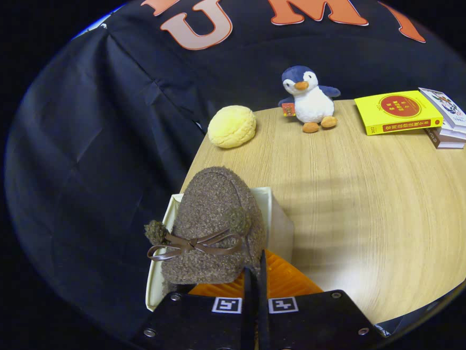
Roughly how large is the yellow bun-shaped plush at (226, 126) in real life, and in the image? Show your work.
Actual size ≈ 14.4 cm
Opposite edges: (208, 126), (255, 126)
Size in the image = 255 - 208 = 47 px
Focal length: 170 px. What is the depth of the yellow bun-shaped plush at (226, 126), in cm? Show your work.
Depth = focal length * actual size / size in the image = 170 * 14.4 / 47 = 52.1 cm
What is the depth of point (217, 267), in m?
0.102
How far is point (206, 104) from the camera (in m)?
0.835
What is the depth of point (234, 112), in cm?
49.1
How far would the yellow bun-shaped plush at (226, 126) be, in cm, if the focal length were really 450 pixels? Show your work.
Depth = focal length * actual size / size in the image = 450 * 14.4 / 47 = 137.9 cm
